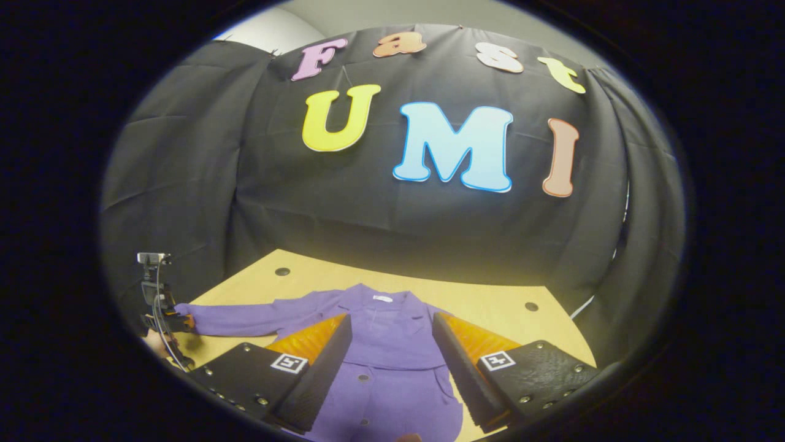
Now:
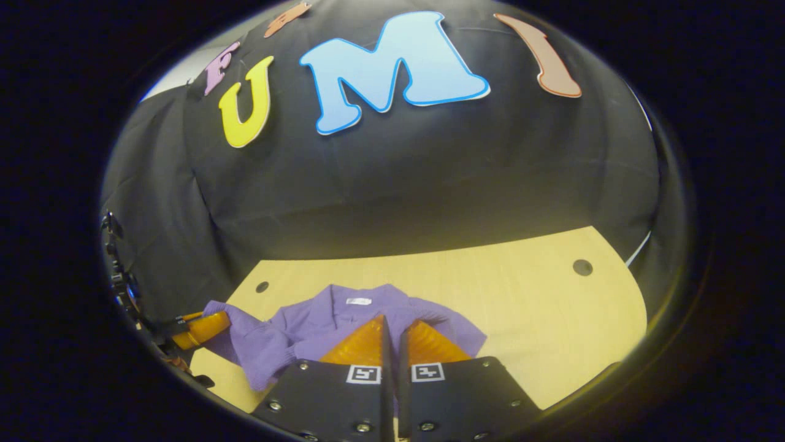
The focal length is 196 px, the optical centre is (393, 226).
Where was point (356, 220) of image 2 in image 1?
[389, 243]
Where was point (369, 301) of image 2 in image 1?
[391, 300]
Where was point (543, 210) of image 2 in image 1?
[513, 267]
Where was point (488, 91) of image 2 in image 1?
[509, 188]
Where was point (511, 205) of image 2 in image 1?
[494, 260]
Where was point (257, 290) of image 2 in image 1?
[277, 272]
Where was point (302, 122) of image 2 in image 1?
[380, 158]
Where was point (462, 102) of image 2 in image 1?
[491, 191]
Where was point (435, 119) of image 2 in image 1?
[471, 196]
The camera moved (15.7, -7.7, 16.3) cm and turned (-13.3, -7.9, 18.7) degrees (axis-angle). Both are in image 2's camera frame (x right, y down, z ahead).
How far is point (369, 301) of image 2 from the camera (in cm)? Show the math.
Match in image 1: (391, 300)
Lens distortion: too large to triangulate
Depth ≈ 36.5 cm
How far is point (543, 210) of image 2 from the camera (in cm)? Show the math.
Match in image 1: (513, 267)
Lens distortion: too large to triangulate
Depth ≈ 34.9 cm
